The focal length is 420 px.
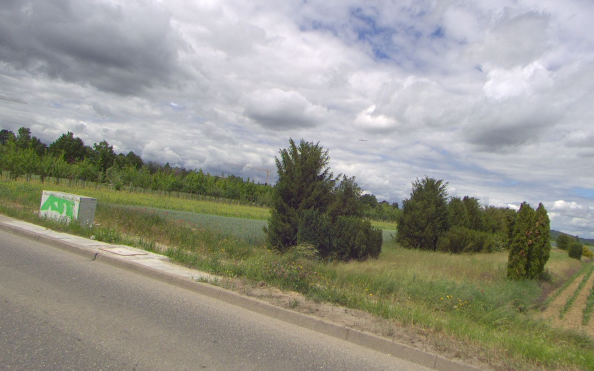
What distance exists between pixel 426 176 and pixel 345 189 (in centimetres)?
1276

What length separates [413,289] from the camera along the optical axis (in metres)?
12.4

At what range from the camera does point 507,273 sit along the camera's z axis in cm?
1968

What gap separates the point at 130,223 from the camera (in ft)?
64.9

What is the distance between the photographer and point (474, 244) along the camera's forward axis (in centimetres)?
3207

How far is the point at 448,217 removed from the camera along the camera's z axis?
33.5m

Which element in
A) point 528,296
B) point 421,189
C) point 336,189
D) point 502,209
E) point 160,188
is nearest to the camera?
point 528,296

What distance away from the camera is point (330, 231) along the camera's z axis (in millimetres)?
17141

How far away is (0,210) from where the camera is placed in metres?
11.8

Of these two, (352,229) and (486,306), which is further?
(352,229)

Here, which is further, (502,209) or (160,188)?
(160,188)

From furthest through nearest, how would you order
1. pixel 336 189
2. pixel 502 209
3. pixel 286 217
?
1. pixel 502 209
2. pixel 336 189
3. pixel 286 217

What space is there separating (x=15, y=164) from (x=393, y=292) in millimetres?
56317

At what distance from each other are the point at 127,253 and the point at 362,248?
40.9ft

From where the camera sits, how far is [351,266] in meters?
15.8

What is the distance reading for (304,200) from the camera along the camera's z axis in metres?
18.3

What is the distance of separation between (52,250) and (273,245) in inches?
461

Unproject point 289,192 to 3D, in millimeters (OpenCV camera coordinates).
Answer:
(-289, 328, 18940)

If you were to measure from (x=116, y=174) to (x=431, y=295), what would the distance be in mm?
57588

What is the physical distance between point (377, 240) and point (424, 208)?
36.1ft

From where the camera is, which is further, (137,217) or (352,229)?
(137,217)

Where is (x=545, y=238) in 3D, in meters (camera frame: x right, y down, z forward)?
(12.13, 2.49, 19.57)

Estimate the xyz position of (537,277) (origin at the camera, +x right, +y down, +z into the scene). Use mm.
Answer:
(11794, 4315, 19615)
